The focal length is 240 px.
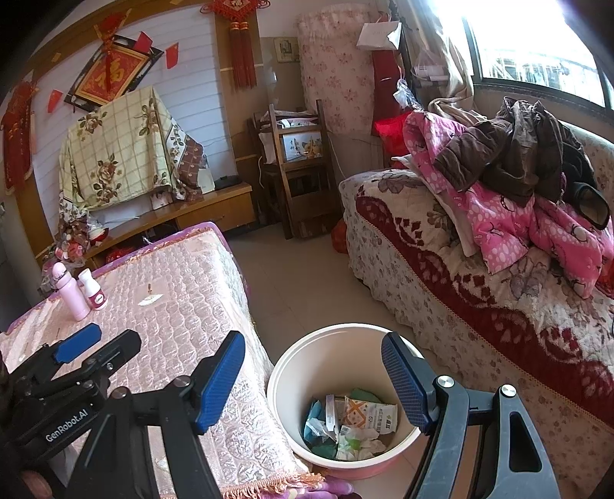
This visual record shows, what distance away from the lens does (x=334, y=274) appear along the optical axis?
1.224 m

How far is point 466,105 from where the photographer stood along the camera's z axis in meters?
0.876

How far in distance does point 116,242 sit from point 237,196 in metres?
0.936

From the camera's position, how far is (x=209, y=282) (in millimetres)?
479

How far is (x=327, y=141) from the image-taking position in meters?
1.402

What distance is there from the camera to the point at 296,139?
134.7 centimetres

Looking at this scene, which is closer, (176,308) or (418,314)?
(176,308)

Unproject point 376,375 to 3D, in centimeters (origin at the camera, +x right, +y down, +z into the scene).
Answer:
(14.8, 23.7, 48.0)

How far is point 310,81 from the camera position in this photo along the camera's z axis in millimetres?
1304

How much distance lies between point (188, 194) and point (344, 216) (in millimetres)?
1146

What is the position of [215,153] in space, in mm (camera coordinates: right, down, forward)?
(-738, -900, 1552)

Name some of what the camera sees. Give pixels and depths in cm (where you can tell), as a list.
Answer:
- pink padded garment [510, 227]: 42.6 cm
- sofa [441, 276]: 52.4 cm
- brown jacket [510, 154]
- bucket [292, 369]: 41.2 cm
- table [184, 276]: 51.4 cm

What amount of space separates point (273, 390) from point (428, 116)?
778mm

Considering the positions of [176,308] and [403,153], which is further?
[403,153]

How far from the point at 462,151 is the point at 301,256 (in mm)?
1085

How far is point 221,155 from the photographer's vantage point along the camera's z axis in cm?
158.2

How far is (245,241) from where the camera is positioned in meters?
1.715

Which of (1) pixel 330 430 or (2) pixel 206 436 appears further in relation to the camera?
(1) pixel 330 430
